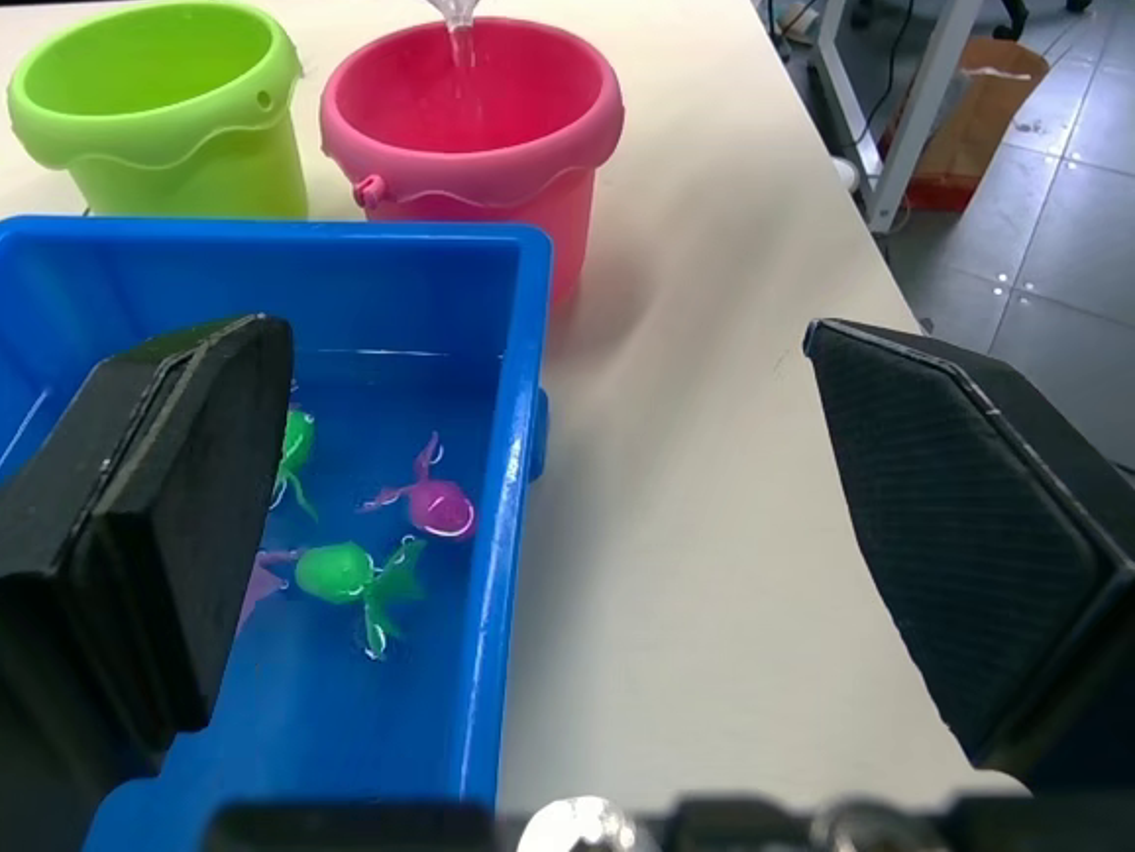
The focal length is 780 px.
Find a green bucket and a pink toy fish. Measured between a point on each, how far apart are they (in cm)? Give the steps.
Green bucket: at (203, 101), depth ≈ 28.5 cm
Pink toy fish: at (438, 509), depth ≈ 24.7 cm
Difference in the image plane ≈ 17.1 cm
Depth difference = 28.5 − 24.7 = 3.8 cm
Distance = √(difference in the image plane² + depth difference²) = √(17.1² + 3.8²) = 17.5 cm
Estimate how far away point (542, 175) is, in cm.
26.5
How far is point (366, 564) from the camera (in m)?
0.230
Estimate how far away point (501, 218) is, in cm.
26.9
